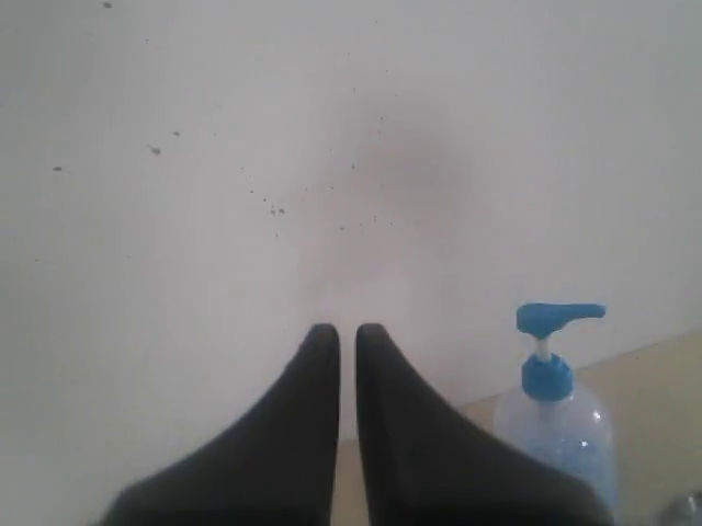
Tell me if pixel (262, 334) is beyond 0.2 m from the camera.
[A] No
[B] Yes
B
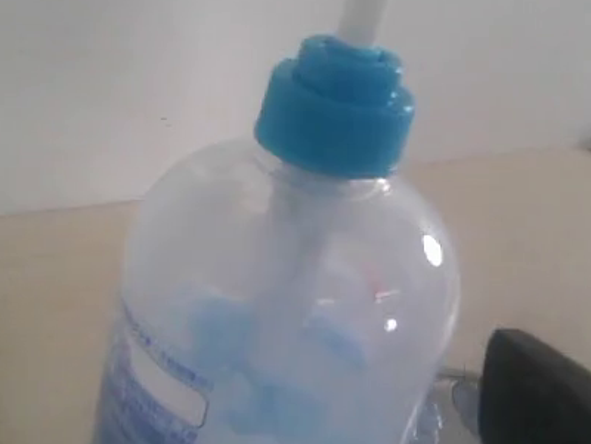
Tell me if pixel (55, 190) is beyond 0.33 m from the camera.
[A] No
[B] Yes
B
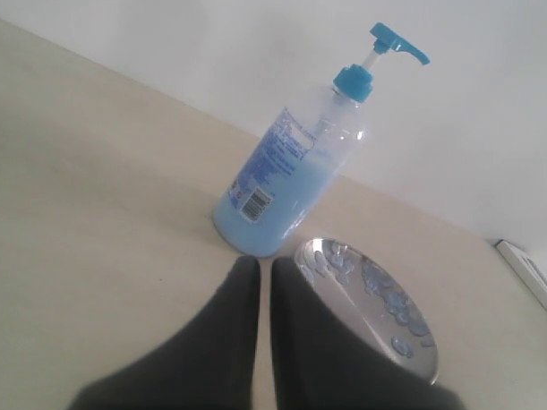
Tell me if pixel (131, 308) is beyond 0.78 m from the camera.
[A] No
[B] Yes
A
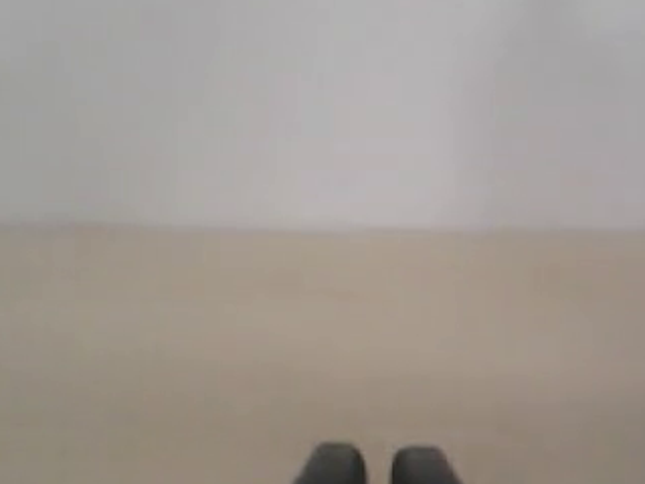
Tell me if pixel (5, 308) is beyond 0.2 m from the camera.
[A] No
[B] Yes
B
